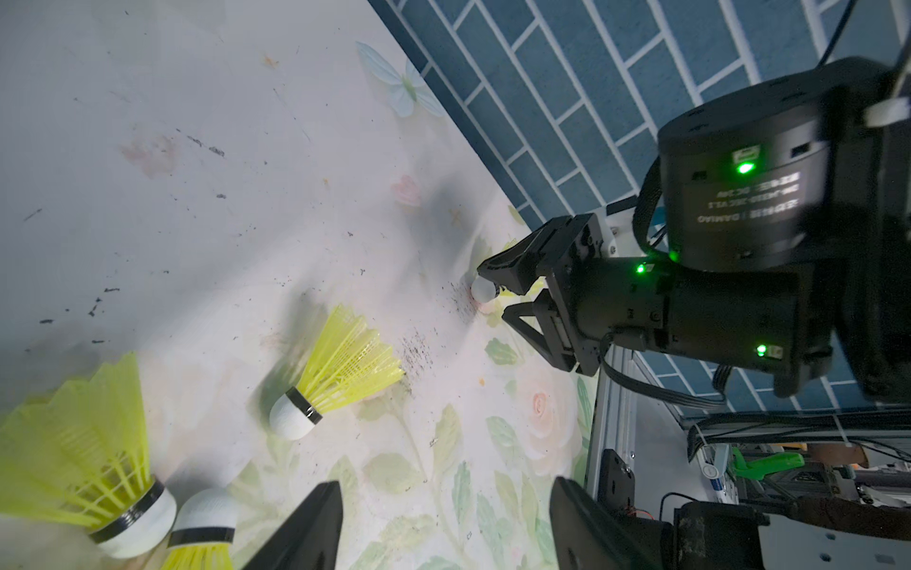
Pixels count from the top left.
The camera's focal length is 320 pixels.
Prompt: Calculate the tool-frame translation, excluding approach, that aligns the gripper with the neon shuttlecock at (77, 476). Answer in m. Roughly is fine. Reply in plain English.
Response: The sideways and vertical offset from the gripper's axis to the neon shuttlecock at (77, 476) is 0.14 m to the left and 0.02 m down.

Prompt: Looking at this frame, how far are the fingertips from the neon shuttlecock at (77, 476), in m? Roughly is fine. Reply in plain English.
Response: The distance from the fingertips to the neon shuttlecock at (77, 476) is 0.14 m.

